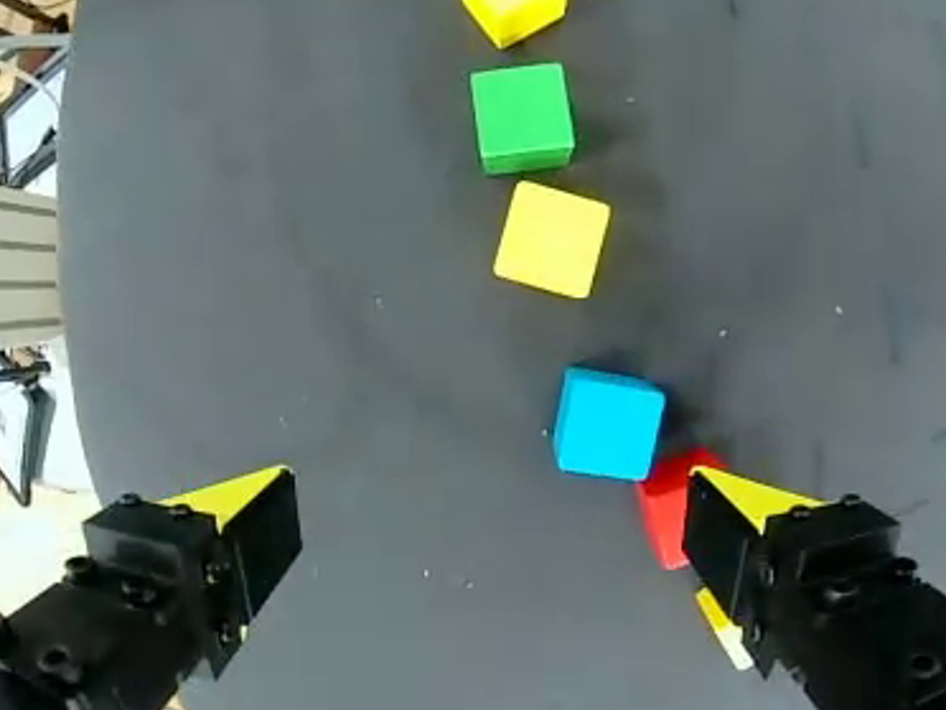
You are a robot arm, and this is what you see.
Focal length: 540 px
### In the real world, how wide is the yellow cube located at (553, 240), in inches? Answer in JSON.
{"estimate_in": 1.2}

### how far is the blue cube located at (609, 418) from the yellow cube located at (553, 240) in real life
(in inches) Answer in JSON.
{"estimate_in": 2.3}

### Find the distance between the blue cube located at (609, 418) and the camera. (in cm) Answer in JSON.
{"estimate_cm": 16.3}

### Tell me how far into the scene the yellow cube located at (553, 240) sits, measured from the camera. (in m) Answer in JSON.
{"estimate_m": 0.161}

